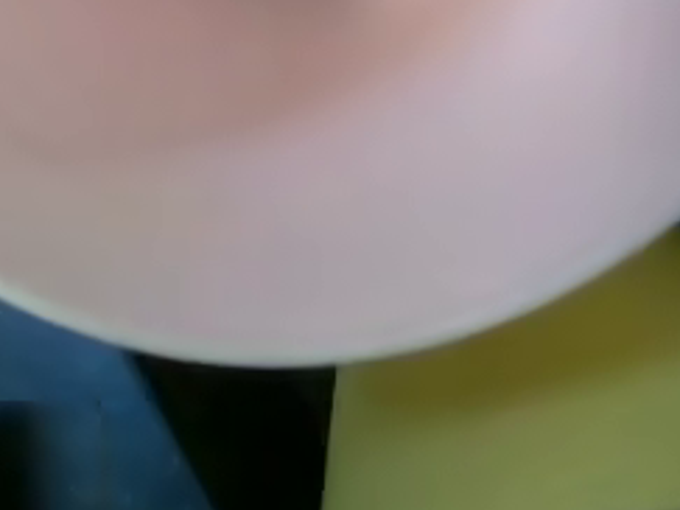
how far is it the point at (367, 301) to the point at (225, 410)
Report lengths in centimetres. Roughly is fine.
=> approx. 11 centimetres
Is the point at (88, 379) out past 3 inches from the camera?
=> yes
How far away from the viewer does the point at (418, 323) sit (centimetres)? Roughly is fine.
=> approx. 7 centimetres
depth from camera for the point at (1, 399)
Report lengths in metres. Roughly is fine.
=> approx. 0.16 metres
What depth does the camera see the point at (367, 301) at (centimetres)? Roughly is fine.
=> approx. 7 centimetres
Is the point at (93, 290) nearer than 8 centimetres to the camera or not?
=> yes
